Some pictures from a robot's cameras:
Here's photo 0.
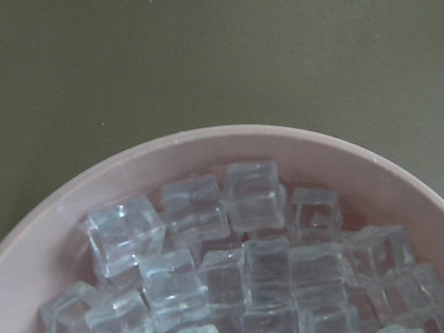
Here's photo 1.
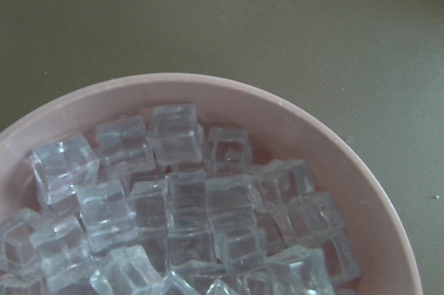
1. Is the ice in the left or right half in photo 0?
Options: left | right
left
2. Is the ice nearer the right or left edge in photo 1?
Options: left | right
left
